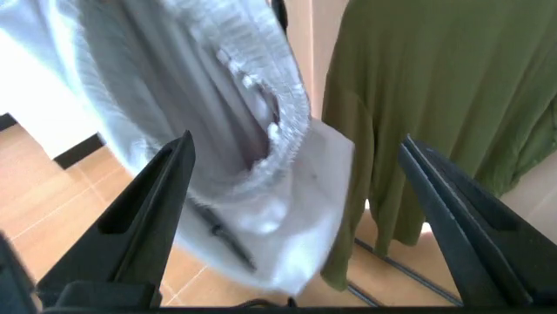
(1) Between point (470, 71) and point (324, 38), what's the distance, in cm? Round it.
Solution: 41 cm.
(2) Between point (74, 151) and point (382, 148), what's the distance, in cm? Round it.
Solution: 171 cm.
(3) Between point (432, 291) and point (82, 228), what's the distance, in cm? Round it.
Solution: 142 cm.
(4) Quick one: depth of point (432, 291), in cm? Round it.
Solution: 85 cm.
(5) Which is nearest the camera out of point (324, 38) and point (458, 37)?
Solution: Point (458, 37).
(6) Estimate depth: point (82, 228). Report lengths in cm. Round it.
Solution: 129 cm.
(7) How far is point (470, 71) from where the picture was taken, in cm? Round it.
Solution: 35 cm.
